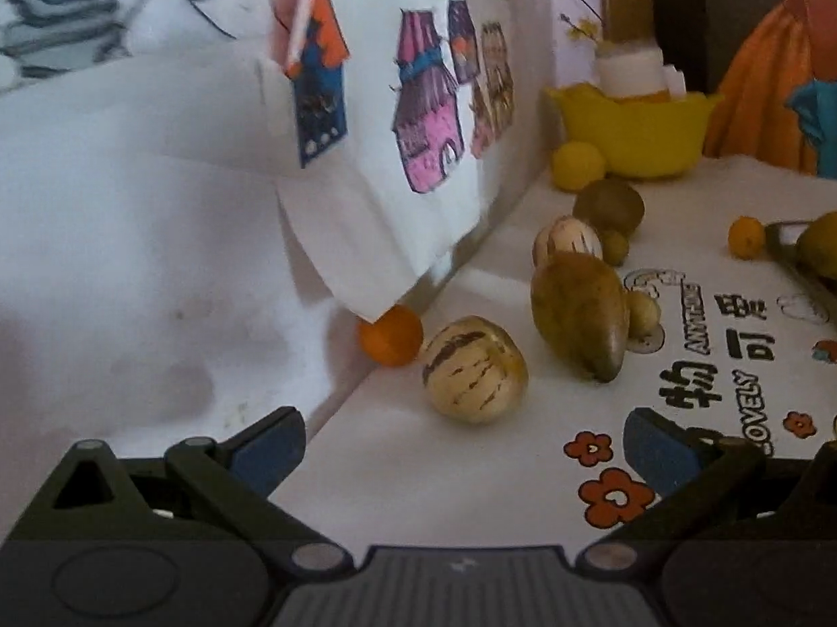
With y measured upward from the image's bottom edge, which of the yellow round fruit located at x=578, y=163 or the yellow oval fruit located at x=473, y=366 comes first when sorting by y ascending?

the yellow oval fruit

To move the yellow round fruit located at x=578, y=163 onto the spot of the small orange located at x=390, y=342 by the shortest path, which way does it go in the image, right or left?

left

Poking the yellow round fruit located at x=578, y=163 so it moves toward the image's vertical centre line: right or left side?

right

